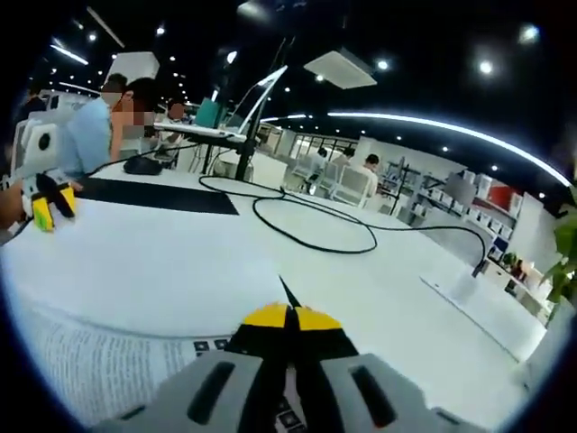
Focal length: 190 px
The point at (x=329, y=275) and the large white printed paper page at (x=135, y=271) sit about 0.19 meters from each other.
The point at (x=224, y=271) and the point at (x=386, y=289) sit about 0.19 meters from each other.
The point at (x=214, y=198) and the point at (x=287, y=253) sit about 0.18 meters from each other.
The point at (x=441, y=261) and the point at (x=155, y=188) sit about 0.72 meters from each other.
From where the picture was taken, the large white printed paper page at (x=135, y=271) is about 0.10 meters away.
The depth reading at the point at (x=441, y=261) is 0.42 meters.
